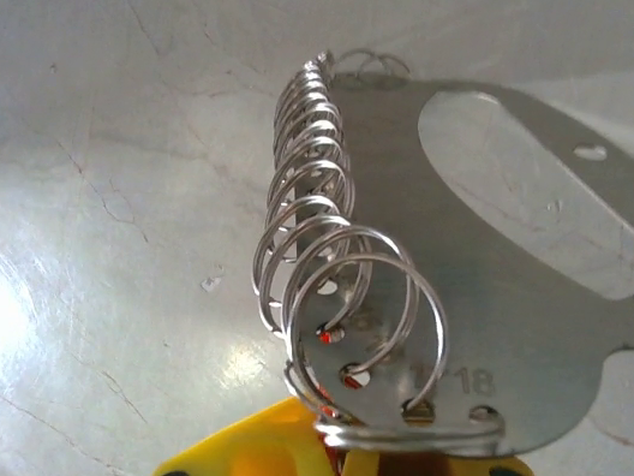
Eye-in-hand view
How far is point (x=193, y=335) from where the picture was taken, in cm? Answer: Roughly 20.4cm from the viewpoint.
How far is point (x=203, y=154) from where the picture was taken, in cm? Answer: Roughly 20.3cm from the viewpoint.
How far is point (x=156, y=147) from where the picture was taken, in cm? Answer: Roughly 21.2cm from the viewpoint.
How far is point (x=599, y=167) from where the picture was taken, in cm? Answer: Roughly 15.1cm from the viewpoint.
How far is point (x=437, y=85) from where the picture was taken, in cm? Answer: Roughly 17.0cm from the viewpoint.
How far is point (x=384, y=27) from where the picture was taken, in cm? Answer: Roughly 17.7cm from the viewpoint.
